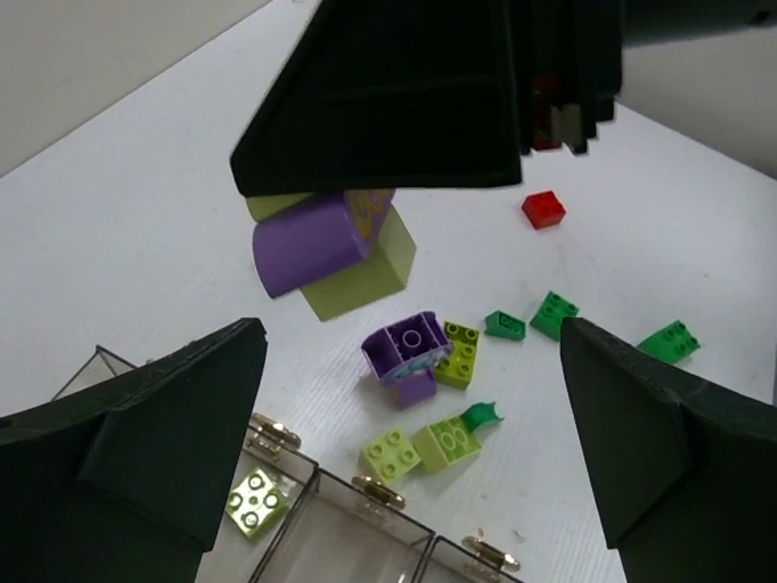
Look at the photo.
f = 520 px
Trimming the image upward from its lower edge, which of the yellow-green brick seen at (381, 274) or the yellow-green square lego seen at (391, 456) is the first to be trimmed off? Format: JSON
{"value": "the yellow-green square lego"}
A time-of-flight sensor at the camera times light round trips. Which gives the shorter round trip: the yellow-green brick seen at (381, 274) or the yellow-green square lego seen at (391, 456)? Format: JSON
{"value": "the yellow-green brick"}
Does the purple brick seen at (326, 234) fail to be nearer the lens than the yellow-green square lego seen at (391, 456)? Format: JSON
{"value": "no"}
